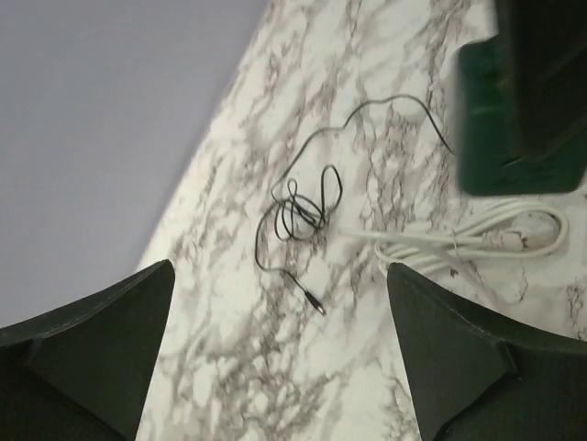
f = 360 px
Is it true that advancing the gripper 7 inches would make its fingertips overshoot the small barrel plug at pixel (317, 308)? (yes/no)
yes

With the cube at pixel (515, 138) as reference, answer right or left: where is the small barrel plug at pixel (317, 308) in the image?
left

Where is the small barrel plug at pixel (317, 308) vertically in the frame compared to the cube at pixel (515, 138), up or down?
down

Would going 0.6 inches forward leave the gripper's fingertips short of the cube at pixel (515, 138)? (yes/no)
yes

